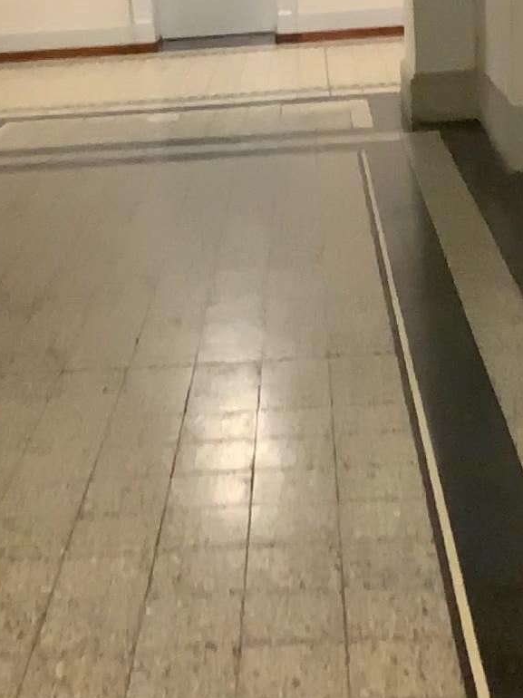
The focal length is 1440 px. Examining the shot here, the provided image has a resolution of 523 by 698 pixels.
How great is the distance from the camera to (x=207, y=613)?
290 centimetres

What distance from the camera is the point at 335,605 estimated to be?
2894mm

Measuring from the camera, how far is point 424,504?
3298 mm

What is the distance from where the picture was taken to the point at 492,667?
266cm

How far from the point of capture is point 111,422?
390 cm

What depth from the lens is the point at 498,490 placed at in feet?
11.0
